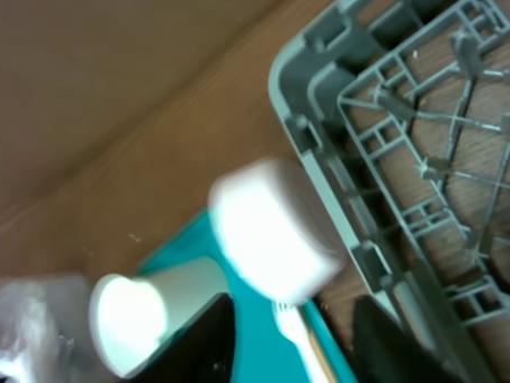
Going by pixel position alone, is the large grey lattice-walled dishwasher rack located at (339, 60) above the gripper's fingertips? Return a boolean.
true
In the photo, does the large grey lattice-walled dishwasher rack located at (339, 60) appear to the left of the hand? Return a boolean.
false
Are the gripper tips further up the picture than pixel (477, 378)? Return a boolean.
true
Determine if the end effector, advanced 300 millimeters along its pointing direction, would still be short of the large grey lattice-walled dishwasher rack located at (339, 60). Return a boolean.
false
